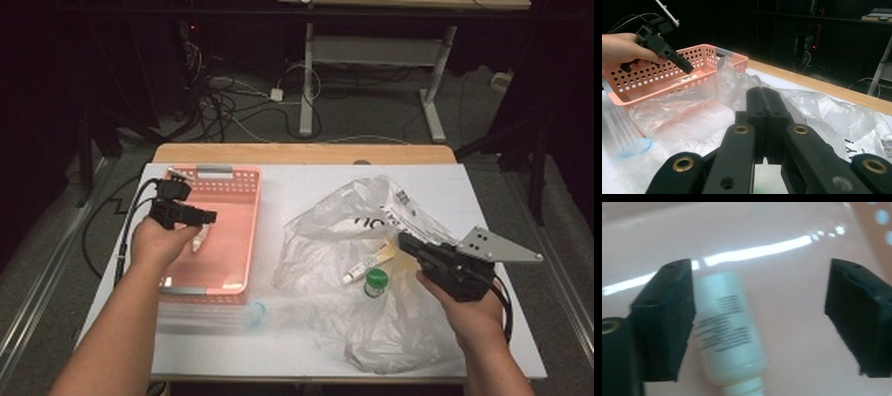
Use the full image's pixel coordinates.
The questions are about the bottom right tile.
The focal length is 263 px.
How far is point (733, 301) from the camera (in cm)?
14.3
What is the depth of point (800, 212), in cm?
17.9
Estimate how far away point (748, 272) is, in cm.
16.4
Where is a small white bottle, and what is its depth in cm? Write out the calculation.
Pixel: (729, 338)
Edges: (705, 368), (763, 349)
Apparent span = √((763 - 705)² + (368 - 349)²) = 61 px
Real span ≈ 3.2 cm
Distance = focal length · real span / apparent span = 263 · 3.2 / 61 = 13.8 cm
